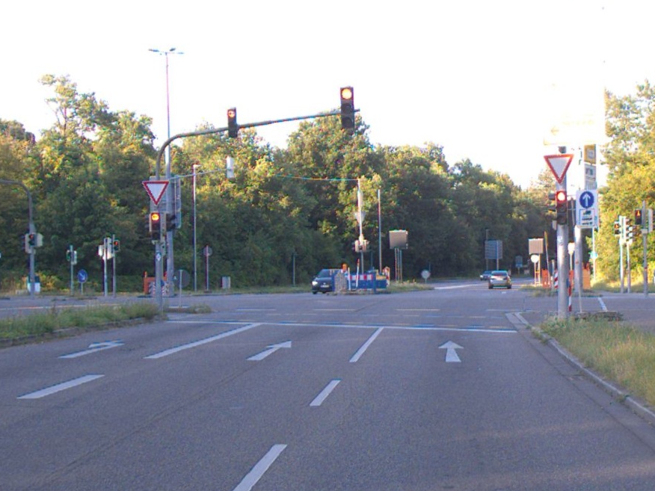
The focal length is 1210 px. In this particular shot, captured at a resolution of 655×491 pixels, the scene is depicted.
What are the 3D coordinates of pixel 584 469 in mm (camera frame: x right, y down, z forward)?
(1917, 1602, 8877)

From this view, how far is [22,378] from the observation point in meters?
16.6

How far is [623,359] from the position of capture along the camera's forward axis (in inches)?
614

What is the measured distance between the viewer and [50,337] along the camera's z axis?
2507 cm

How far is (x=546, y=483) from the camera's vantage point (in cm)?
832

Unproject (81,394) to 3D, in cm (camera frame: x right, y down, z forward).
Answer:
(-287, 167, 1452)

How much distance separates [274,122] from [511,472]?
91.2ft

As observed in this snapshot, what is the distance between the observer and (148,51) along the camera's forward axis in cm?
7553

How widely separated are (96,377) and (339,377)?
3.25 m

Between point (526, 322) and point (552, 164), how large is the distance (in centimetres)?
387

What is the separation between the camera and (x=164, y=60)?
75.8m

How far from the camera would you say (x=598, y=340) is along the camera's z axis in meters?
19.8

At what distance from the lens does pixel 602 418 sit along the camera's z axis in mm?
12022

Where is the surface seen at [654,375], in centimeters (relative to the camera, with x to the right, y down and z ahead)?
(356, 136, 1289)

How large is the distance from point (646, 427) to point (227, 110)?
26139 mm

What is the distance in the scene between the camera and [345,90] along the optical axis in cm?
3453
